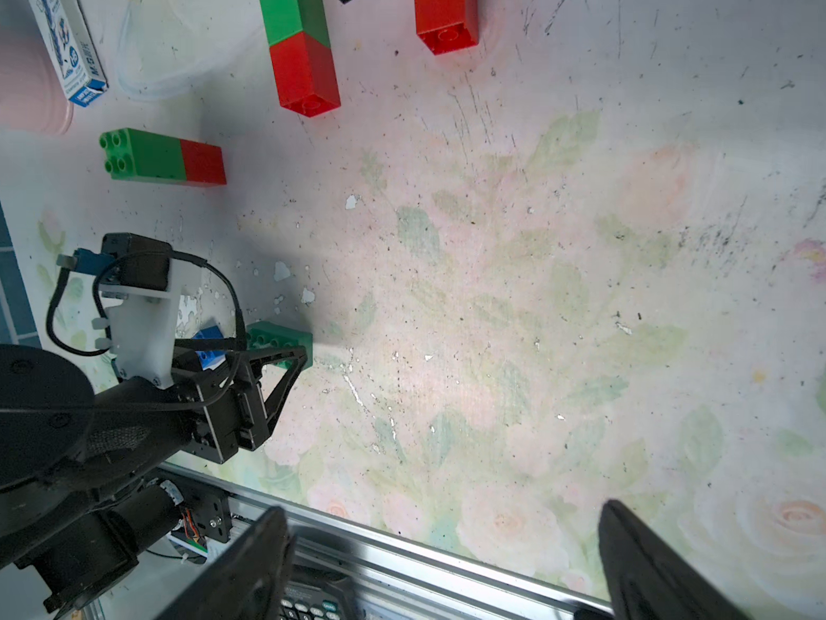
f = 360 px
(1) I need to point straight at the dark green oblong lego brick seen at (302, 10). How much left/right, how much up/down? No need to be exact.
Solution: Move 10 cm left and 15 cm up to align with the dark green oblong lego brick seen at (302, 10).
(2) Measured only along the gripper's pointing direction, how far away from the fingertips is the dark green oblong lego brick seen at (302, 10)? No need to be exact.
Solution: 25 cm from the fingertips.
